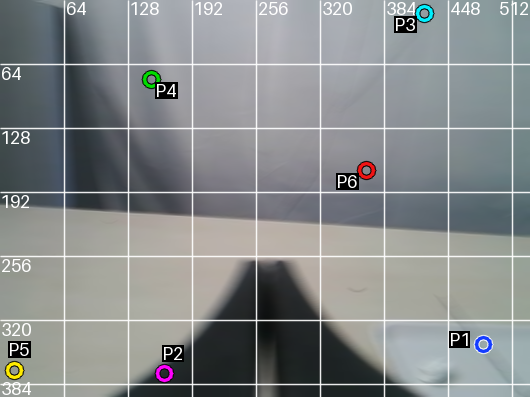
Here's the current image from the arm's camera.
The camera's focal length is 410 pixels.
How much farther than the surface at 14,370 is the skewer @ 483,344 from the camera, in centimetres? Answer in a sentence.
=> The difference in camera distance, the skewer @ 483,344 minus the surface at 14,370, is 8.2 cm.
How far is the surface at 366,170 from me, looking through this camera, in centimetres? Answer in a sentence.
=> Relative to the camera, the surface at 366,170 sits at a depth of 80.2 cm.
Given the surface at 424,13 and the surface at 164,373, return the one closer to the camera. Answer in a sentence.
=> Weighing the surface at 424,13 against the surface at 164,373 for camera distance, the nearer is the surface at 164,373.
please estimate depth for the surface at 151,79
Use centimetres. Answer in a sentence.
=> The surface at 151,79 sits 77.5 cm from the camera.
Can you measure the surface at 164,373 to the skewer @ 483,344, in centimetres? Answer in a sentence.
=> As the crow flies, the surface at 164,373 to the skewer @ 483,344 is 47.7 cm.
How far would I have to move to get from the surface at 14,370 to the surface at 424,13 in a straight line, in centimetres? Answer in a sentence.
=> The Euclidean distance from the surface at 14,370 to the surface at 424,13 measures 77.1 cm.
